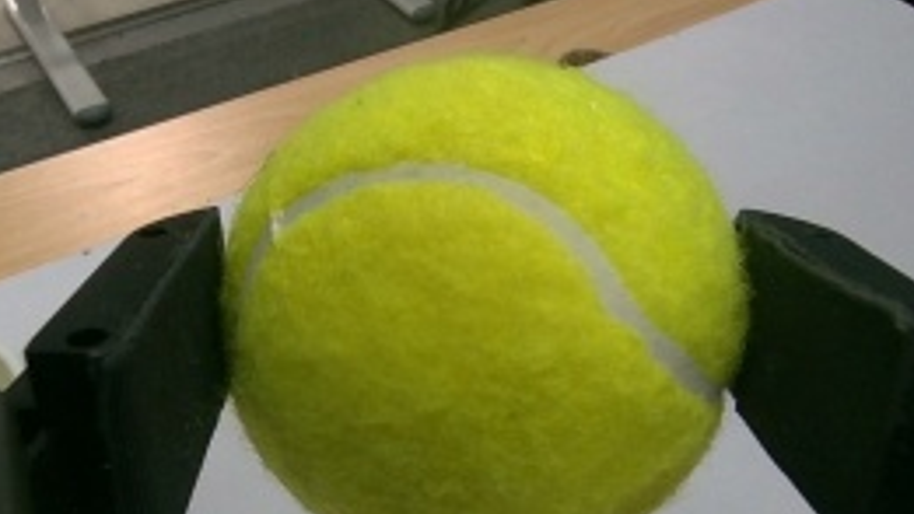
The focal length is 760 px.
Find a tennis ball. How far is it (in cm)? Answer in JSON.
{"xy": [485, 291], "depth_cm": 8.5}
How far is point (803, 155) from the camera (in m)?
0.439
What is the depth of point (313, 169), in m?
0.093
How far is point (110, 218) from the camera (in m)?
0.396
